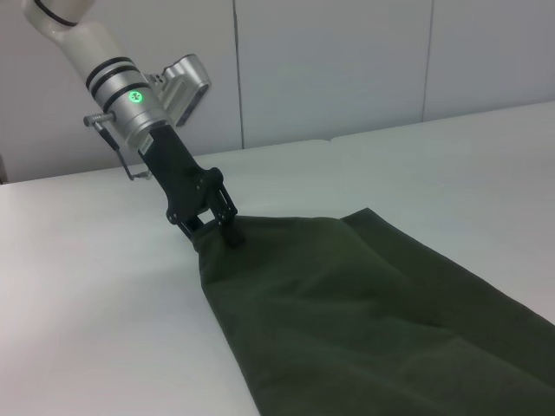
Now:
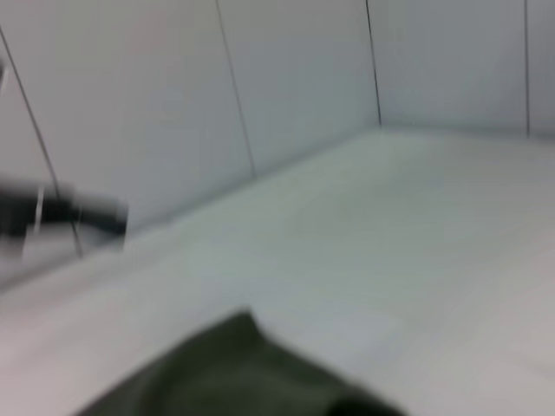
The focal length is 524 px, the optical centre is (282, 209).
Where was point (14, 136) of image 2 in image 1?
[214, 16]
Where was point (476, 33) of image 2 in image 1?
out of view
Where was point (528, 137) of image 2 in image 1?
out of view
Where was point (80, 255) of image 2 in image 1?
[241, 146]
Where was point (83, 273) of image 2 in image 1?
[243, 162]
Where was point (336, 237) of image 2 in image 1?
[505, 189]
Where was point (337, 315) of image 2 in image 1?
[499, 262]
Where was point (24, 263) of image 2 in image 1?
[195, 139]
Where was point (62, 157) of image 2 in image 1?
[250, 47]
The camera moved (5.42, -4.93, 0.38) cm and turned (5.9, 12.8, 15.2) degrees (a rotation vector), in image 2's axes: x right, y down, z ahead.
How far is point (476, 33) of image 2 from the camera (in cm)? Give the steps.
Same point in image 1: out of view, so can't triangulate
Estimated depth ≈ 104.4 cm
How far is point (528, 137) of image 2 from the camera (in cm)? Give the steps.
Same point in image 1: out of view, so can't triangulate
Estimated depth ≈ 103.9 cm
